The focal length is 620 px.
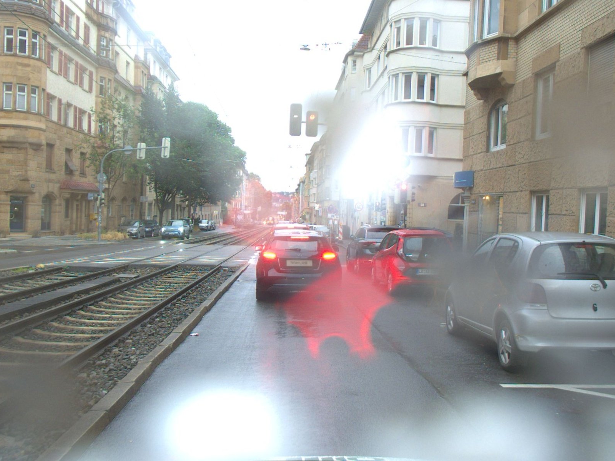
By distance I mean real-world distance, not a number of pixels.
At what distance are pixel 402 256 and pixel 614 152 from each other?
4.96 metres

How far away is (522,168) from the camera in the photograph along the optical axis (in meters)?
18.4

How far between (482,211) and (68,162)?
33650 mm

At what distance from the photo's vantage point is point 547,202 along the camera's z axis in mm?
16962

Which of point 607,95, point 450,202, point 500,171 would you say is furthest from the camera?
point 450,202

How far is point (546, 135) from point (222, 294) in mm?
10168

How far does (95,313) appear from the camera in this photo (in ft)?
36.1

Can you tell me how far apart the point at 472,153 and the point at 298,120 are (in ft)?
25.1

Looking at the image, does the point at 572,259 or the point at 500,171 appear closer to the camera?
the point at 572,259

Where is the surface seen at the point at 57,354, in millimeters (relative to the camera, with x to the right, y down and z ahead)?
(-3067, 1451, 7611)

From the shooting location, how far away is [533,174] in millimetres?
17549

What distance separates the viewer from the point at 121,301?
12.7m

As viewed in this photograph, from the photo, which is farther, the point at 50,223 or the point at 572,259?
the point at 50,223

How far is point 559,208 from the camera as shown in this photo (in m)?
15.8

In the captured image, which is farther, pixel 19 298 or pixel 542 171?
pixel 542 171

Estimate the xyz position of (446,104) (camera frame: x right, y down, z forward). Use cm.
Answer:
(882, -764, 3939)

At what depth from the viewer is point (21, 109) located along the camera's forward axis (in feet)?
126

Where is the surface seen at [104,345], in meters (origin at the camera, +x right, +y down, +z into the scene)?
(-2.53, 1.36, 7.74)

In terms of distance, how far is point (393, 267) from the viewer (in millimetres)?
14038

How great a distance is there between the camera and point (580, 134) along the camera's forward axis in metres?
14.8

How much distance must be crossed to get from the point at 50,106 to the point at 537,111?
34149 mm

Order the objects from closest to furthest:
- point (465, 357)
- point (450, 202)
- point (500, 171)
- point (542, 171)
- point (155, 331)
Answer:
1. point (465, 357)
2. point (155, 331)
3. point (542, 171)
4. point (500, 171)
5. point (450, 202)

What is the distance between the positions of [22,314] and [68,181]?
38.1 meters
